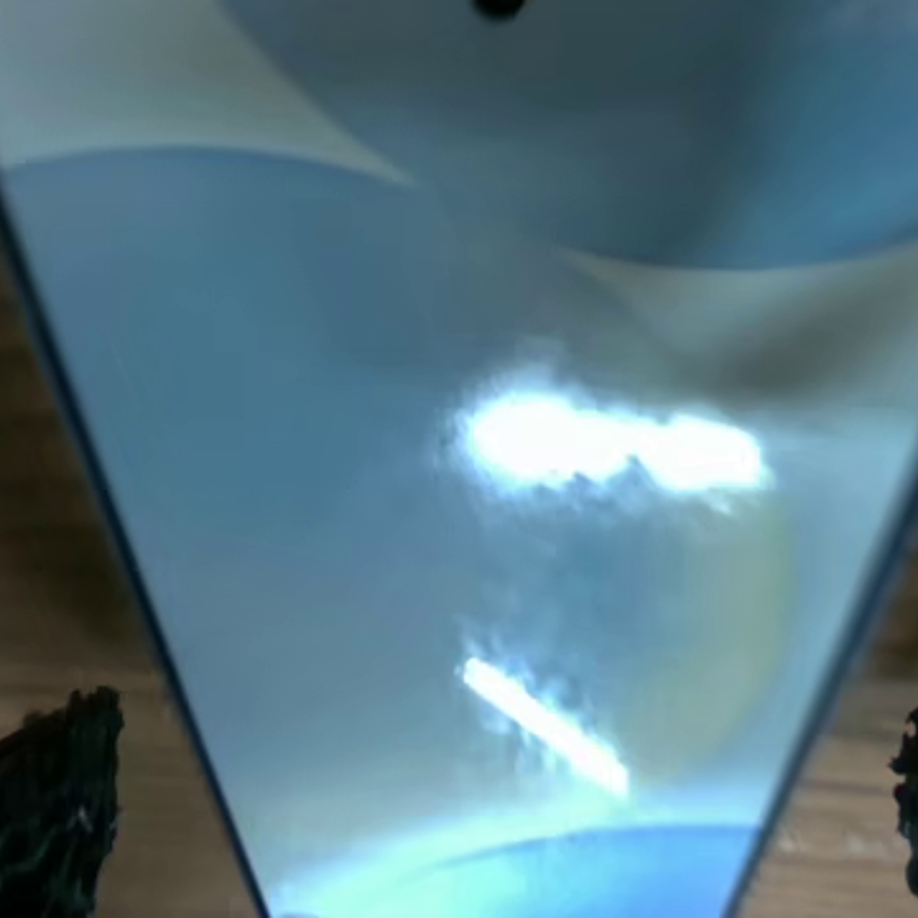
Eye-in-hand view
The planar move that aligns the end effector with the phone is 0.0 centimeters to the right and 5.7 centimeters up.
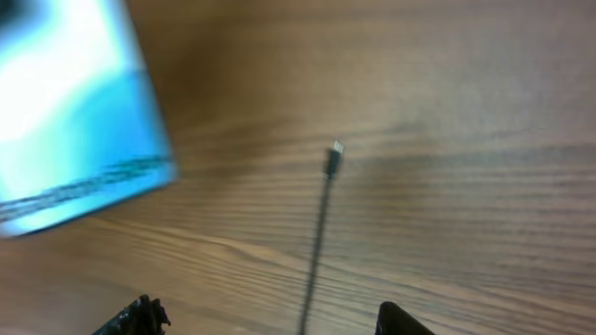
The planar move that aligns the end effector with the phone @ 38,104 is 9.4 centimeters to the left and 3.9 centimeters up.
